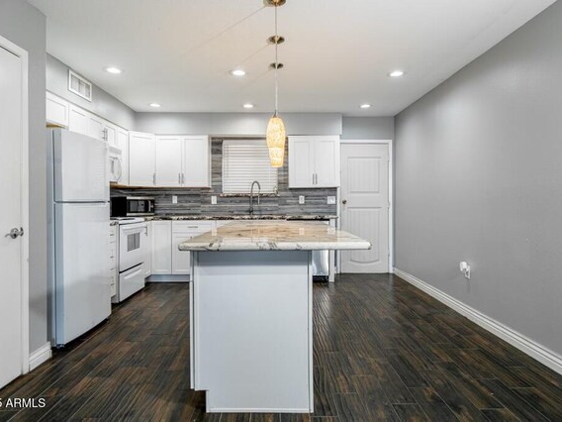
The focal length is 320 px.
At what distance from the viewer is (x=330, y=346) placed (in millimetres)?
2424

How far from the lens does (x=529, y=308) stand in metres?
2.26

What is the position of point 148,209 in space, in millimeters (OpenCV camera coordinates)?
(-1966, -21, 4771)

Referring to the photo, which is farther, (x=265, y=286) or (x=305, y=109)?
(x=305, y=109)

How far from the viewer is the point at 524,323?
230cm

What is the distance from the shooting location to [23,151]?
2.10m

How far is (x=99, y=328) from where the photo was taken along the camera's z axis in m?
2.89

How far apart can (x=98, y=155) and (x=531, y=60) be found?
3.55 meters

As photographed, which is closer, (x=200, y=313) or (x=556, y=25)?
(x=200, y=313)

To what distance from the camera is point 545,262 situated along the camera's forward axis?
2.14 meters

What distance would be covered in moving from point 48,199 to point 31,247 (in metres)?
0.42

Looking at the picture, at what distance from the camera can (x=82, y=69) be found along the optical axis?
10.7 feet

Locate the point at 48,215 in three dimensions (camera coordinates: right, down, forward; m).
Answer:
(-1.75, 0.03, 2.44)

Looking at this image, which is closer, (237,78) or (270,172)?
(237,78)

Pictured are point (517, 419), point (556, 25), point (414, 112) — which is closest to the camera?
point (517, 419)

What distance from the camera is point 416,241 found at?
13.7ft

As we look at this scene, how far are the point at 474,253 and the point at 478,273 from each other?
192mm

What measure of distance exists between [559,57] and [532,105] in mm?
322

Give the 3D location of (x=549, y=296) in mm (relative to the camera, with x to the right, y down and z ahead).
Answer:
(1831, 584, 2107)

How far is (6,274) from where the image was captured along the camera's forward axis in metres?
1.96

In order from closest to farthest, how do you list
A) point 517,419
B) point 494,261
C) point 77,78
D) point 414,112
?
point 517,419 < point 494,261 < point 77,78 < point 414,112

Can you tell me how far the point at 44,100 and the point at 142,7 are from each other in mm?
969

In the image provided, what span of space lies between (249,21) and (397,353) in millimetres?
2667
